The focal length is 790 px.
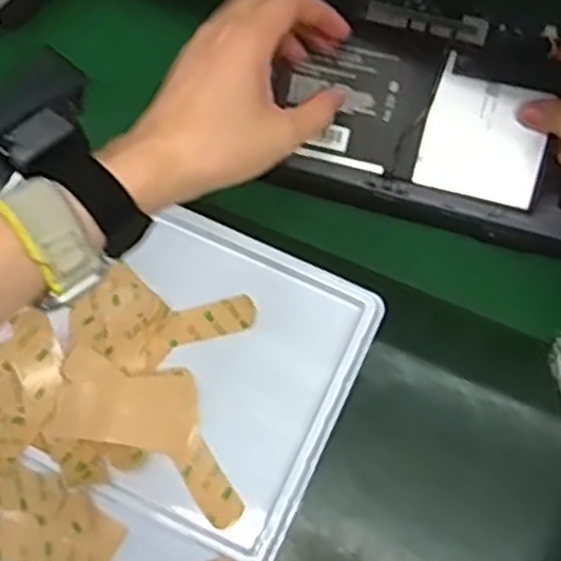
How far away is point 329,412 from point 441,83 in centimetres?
21.1

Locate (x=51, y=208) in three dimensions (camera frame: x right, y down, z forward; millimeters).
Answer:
(-101, -32, 356)

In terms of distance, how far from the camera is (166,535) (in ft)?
1.43

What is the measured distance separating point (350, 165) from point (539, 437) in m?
0.20

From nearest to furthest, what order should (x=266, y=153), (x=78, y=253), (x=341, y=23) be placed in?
(x=78, y=253) → (x=266, y=153) → (x=341, y=23)

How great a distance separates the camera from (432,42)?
481 millimetres

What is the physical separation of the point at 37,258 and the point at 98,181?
0.160 feet

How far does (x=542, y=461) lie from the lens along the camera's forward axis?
45.4cm

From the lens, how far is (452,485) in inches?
17.70

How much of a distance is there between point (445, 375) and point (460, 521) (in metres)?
0.08

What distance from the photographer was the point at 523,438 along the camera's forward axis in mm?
456

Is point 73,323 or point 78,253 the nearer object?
point 78,253

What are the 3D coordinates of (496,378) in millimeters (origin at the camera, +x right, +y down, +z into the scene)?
(127, 57, 464)

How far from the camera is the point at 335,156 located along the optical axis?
49.4cm

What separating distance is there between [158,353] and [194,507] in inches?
3.47

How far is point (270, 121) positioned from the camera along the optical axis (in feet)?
1.32

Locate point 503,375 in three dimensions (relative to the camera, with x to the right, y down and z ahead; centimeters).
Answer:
(13.2, 5.6, 46.5)

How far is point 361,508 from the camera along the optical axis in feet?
1.47

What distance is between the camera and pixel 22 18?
56.9cm

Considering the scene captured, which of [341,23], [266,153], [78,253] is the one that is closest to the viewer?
[78,253]

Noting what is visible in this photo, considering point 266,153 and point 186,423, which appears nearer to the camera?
point 266,153

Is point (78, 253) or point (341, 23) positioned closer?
point (78, 253)

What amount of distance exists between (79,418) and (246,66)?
0.702ft
